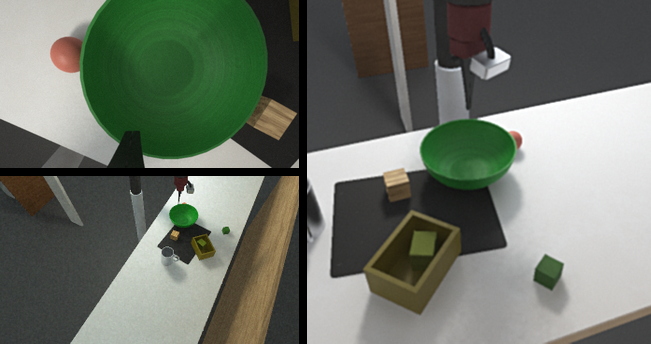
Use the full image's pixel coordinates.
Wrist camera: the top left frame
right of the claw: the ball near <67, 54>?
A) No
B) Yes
A)
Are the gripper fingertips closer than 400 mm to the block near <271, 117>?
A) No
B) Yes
B)
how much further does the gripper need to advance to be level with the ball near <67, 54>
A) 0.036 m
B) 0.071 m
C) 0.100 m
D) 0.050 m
B)
